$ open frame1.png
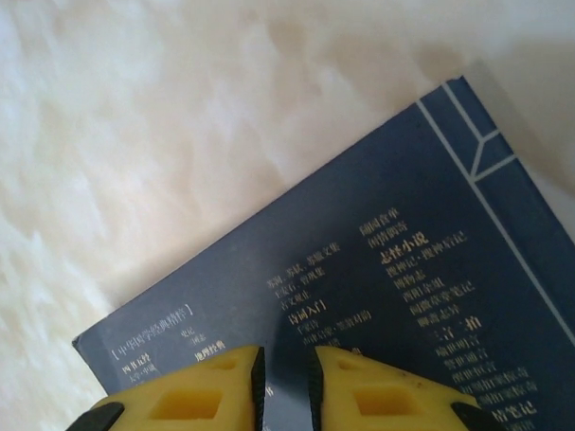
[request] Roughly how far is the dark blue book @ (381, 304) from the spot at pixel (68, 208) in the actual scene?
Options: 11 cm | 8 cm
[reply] 11 cm
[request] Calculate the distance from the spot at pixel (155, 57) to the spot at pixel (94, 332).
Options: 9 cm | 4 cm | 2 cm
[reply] 9 cm
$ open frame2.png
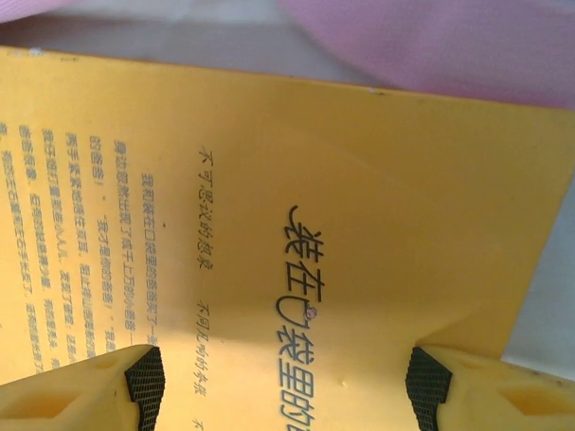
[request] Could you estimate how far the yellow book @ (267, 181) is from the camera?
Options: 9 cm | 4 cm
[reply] 9 cm
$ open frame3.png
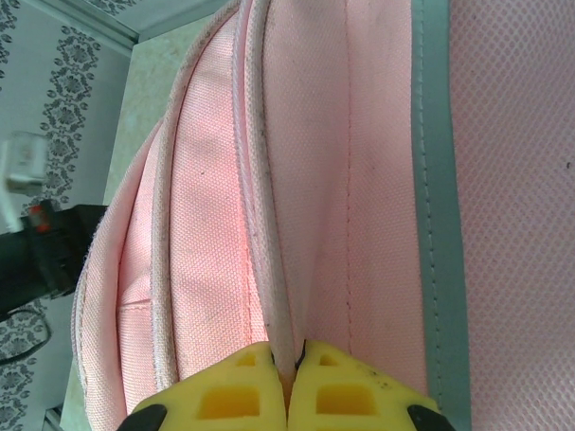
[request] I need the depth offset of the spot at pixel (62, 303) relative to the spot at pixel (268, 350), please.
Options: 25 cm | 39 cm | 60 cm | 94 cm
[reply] 60 cm
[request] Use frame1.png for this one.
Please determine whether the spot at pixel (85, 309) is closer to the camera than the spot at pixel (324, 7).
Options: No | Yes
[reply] No
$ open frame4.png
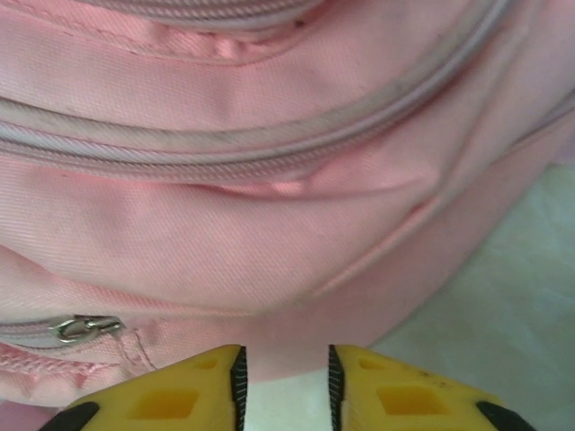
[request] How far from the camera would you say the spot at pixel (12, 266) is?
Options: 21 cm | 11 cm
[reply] 11 cm
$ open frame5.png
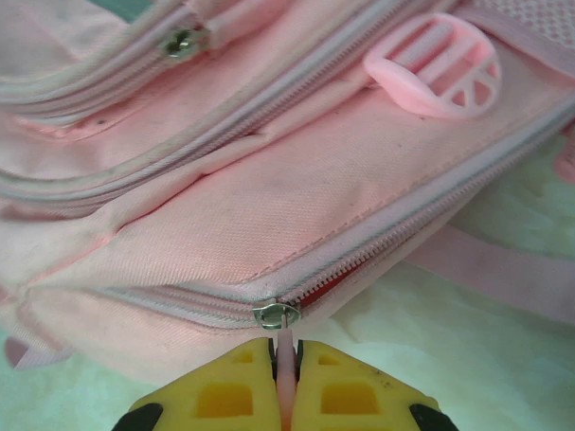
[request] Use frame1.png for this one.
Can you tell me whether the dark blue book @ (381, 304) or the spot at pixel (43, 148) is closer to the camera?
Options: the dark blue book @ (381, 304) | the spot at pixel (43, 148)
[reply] the dark blue book @ (381, 304)
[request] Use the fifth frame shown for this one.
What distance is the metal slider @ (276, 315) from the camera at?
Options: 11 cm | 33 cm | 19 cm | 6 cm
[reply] 11 cm
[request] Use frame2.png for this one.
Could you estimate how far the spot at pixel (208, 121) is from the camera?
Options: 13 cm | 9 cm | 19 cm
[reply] 9 cm
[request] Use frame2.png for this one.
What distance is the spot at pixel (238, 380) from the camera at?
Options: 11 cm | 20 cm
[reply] 11 cm
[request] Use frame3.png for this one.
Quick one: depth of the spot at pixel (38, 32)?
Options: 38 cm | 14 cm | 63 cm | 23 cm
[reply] 63 cm
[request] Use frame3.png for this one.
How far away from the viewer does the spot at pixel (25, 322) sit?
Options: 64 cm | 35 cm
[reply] 64 cm
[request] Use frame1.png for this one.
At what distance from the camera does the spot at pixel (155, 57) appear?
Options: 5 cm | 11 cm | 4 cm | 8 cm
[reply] 11 cm
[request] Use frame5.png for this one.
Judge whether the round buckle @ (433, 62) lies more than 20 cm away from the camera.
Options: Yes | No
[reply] No
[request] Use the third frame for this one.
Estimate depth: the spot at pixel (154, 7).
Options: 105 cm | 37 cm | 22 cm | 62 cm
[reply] 62 cm
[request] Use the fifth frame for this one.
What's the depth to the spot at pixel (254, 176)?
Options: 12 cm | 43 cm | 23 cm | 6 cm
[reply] 12 cm
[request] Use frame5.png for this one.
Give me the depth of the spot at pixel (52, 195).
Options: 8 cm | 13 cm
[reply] 13 cm
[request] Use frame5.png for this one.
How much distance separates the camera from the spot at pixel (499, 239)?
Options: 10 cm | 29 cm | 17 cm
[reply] 17 cm
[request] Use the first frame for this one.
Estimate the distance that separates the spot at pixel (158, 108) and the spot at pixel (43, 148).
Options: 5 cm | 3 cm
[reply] 5 cm
